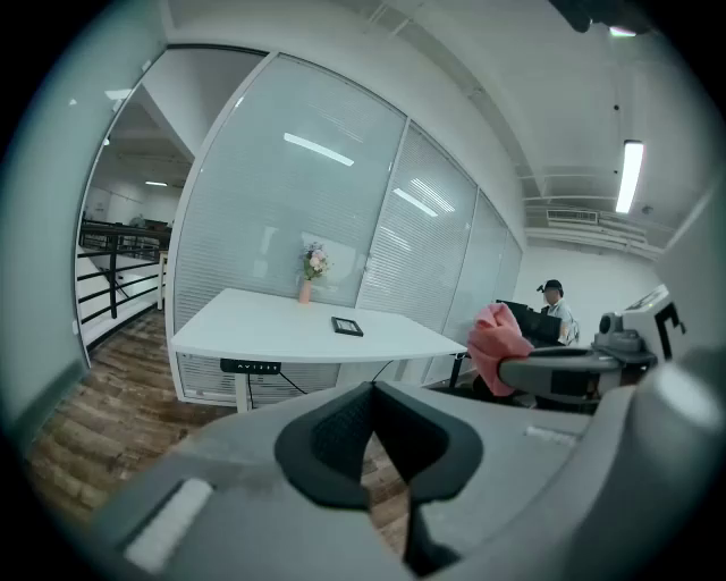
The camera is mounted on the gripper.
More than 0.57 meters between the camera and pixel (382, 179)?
yes
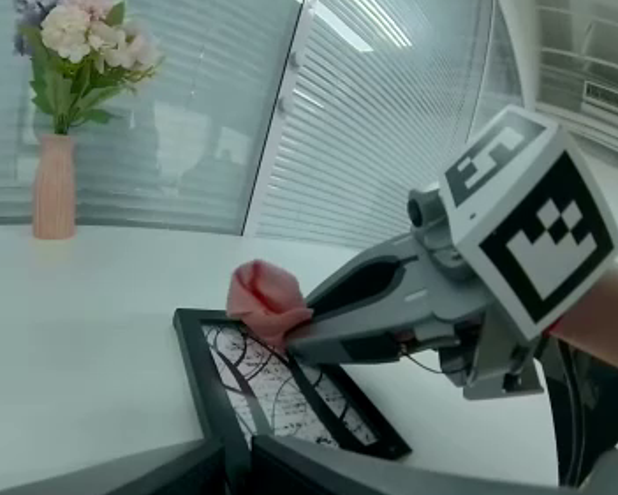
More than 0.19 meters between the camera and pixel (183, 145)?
yes
